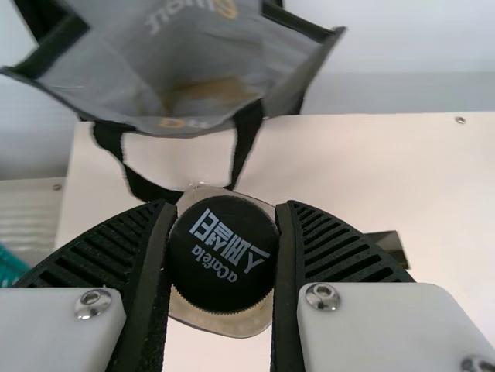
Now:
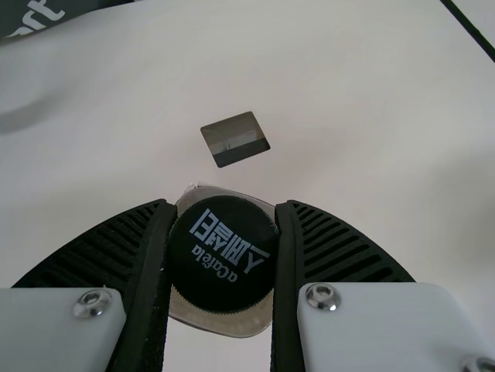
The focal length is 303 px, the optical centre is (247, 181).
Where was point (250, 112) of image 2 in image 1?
[395, 231]
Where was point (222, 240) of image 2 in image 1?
moved
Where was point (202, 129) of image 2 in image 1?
hidden
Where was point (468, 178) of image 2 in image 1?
out of view
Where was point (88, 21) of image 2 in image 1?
[276, 123]
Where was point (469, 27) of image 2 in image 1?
out of view
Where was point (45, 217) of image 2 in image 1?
hidden
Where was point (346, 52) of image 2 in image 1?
[482, 195]
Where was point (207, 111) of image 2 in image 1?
[360, 221]
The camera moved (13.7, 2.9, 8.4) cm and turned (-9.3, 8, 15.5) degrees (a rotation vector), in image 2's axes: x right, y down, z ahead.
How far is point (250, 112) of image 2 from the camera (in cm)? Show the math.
Match in image 1: (395, 231)
Lens distortion: small
Without the rotation = (395, 231) rotated by (9.3, -8, -15.5) degrees = (347, 147)
Shift in x = 347 - 250 = 97 px
Pixels from centre = 347 - 247 = 100 px
Depth = (focal length * move right - pixels from centre * move ahead) / shift = (303 * 13.7 - 100 * 8.4) / 97 = (4151.1 - 840) / 97 = 3311.1 / 97 = 34.1 cm
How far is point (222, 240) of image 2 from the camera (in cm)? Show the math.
Match in image 1: it moved, so can't triangulate
Depth by eye ~ 9.9 cm
